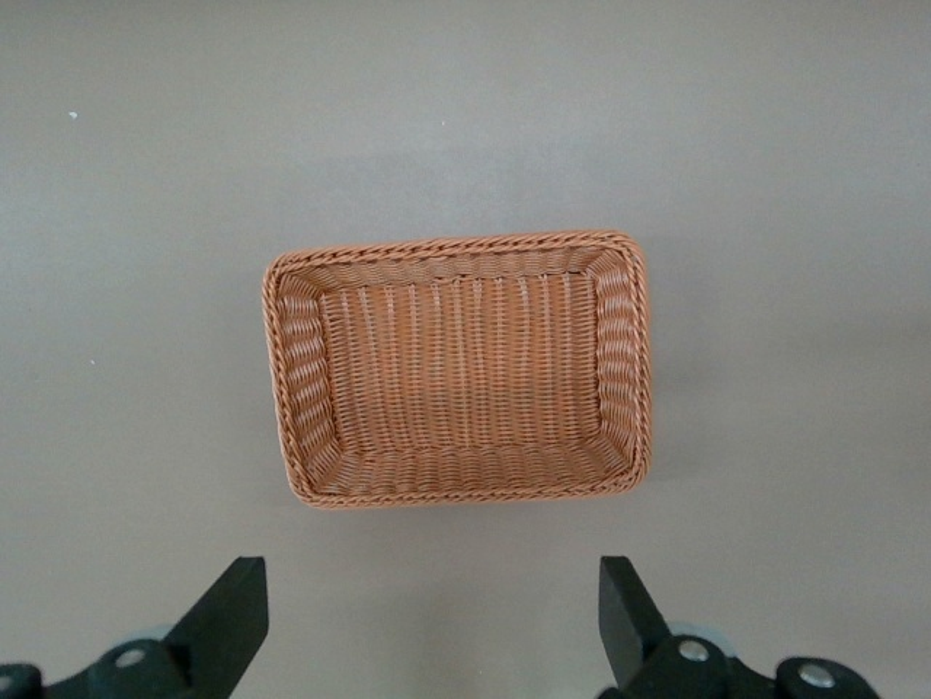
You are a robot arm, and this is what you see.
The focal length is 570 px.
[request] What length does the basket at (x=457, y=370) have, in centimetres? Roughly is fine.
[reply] 34
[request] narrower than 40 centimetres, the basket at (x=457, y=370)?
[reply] yes
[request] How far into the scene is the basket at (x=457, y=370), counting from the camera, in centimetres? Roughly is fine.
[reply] 57
